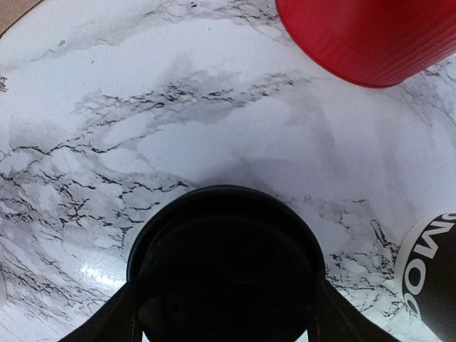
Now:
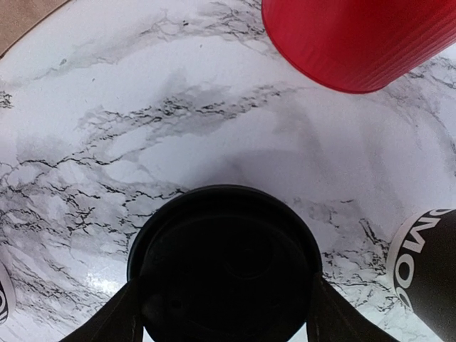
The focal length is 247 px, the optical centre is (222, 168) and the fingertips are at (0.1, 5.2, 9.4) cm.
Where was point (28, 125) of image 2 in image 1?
[22, 109]
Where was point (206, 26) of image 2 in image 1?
[216, 8]
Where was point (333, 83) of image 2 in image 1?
[348, 74]
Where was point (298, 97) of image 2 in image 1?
[312, 87]
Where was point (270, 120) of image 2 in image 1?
[281, 111]
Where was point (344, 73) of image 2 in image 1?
[362, 65]
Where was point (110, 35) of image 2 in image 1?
[113, 16]
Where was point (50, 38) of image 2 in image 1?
[49, 18]
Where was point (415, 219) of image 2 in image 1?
[426, 222]
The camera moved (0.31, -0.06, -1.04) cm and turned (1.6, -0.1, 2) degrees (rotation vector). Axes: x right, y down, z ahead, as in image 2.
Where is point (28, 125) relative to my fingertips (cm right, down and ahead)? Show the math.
Match in image 1: (22, 109)
Lens distortion: too large to triangulate
Depth ≈ 13.4 cm
Right of the camera ≈ -13.6 cm
Down from the camera ≈ -3.1 cm
Offset = (right, down, depth) − fingertips = (-13.6, -3.1, 13.4) − (0.1, 5.2, 9.4) = (-13.7, -8.3, 4.0) cm
Between the fingers? no
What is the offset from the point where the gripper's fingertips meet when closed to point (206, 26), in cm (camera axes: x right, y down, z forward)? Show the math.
Match in image 1: (216, 8)
Lens distortion: too large to triangulate
Depth ≈ 13.4 cm
Right of the camera ≈ -0.9 cm
Down from the camera ≈ -8.8 cm
Offset = (right, down, depth) − fingertips = (-0.9, -8.8, 13.4) − (0.1, 5.2, 9.4) = (-1.0, -14.0, 4.0) cm
Between the fingers? no
